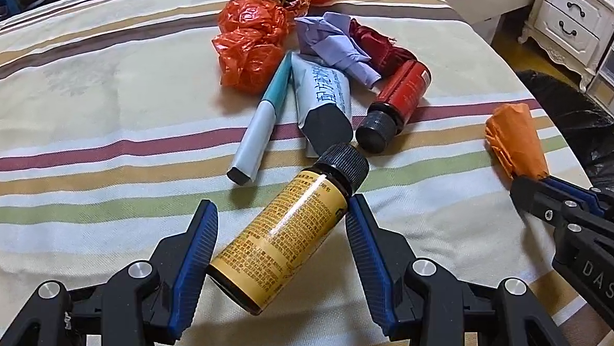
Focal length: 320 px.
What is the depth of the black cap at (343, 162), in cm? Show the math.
Physical size ≈ 1.8 cm
Opposite edges: (327, 149), (363, 179)
Size in pixels = sqrt((363 - 327)^2 + (179 - 149)^2) = 47 px
Depth = focal length * physical size / size in pixels = 320 * 1.8 / 47 = 12.3 cm
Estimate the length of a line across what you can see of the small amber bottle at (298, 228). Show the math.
Physical size ≈ 2.2 cm
Opposite edges: (270, 202), (318, 246)
Size in pixels = sqrt((318 - 270)^2 + (246 - 202)^2) = 65 px
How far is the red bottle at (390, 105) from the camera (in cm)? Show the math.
Physical size ≈ 2.1 cm
Opposite edges: (378, 96), (409, 118)
Size in pixels = sqrt((409 - 378)^2 + (118 - 96)^2) = 38 px
Depth = focal length * physical size / size in pixels = 320 * 2.1 / 38 = 17.7 cm
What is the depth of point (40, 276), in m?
0.117
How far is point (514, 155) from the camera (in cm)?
15.0
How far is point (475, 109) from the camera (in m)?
0.200
